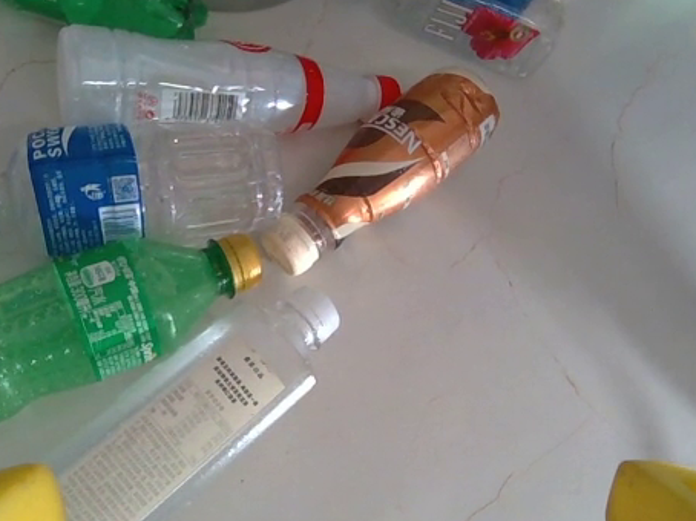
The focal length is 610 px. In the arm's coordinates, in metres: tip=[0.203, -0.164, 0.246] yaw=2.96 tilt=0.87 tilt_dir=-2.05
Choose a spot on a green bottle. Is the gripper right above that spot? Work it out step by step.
Green bottle: at (48, 325)
Where the gripper would land: (182, 503)
Gap right in the image ~ -0.067 m
Gap up in the image ~ 0.070 m
Image right, in the arm's axes = (cos(yaw), sin(yaw)) = (cos(2.96), sin(2.96)) = (-0.984, 0.181)
Image up, in the arm's axes = (-sin(yaw), cos(yaw)) = (-0.181, -0.984)
Move = gap right * image right + gap up * image up = -0.067 * (-0.984, 0.181) + 0.070 * (-0.181, -0.984) = (0.053, -0.081) m
Goal = tip + move = (0.203, -0.164) + (0.053, -0.081) = (0.256, -0.245) m
Distance to move = sqrt(0.053**2 + (-0.081)**2) = 0.097 m
Lined up (within 0.02 m)? 0.097 >= 0.02, so no
